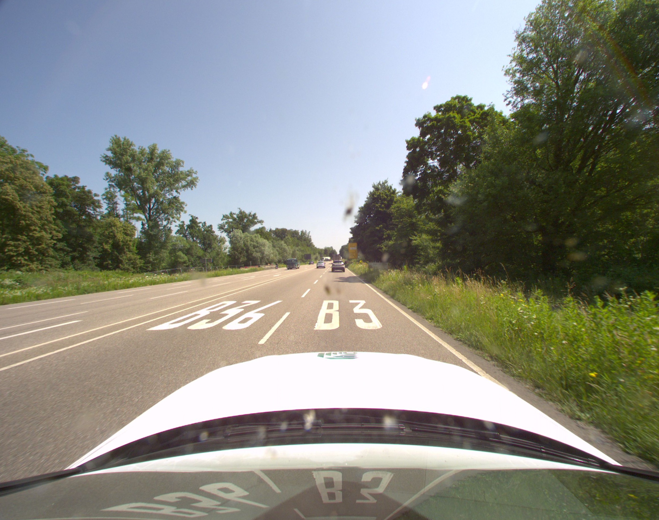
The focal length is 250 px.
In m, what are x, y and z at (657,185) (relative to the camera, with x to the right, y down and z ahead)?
(15.30, -3.43, 11.66)

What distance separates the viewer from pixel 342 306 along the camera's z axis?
8169 mm

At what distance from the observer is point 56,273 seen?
26879mm

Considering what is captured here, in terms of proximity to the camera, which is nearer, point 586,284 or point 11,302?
point 586,284

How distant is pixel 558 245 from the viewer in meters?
14.3

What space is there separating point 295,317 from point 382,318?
2.36 meters

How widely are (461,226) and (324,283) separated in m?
10.2

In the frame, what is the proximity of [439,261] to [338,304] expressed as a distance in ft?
70.3

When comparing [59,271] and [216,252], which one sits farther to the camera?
[216,252]

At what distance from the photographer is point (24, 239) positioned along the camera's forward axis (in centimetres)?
2661

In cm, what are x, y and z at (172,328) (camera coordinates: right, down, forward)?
(-379, 162, 577)

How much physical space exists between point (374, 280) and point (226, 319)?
1172 centimetres

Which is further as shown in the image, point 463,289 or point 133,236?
point 133,236

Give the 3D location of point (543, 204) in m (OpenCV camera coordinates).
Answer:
(11.00, -2.82, 12.93)

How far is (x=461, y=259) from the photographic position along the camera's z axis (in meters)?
21.9

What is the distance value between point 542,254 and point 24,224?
47.1 meters

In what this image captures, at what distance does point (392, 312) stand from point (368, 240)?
45.6 meters

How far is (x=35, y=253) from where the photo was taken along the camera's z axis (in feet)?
89.2

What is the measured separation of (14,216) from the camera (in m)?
27.3

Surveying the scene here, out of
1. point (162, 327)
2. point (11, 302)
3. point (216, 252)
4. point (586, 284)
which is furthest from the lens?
point (216, 252)

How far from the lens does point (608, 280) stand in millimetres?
8490

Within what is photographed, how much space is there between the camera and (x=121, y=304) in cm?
1067

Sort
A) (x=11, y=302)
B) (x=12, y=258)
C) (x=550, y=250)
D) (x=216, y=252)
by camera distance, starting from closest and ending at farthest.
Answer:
(x=550, y=250), (x=11, y=302), (x=12, y=258), (x=216, y=252)
